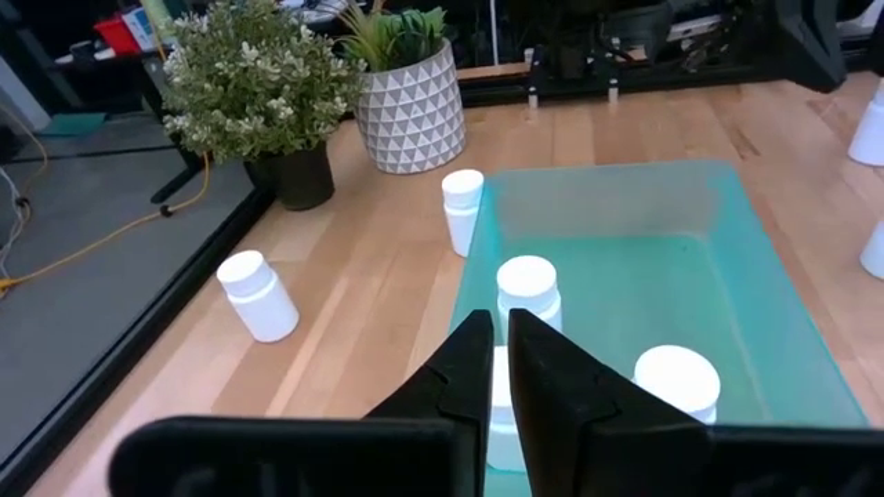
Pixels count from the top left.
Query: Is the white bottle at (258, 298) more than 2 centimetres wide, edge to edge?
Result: yes
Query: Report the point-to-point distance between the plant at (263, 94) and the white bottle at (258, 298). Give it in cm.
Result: 19.0 centimetres
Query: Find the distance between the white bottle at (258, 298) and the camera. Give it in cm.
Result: 34.7 centimetres
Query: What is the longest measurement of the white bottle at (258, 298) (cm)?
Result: 7.8 centimetres
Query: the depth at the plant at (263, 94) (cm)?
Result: 40.4 centimetres
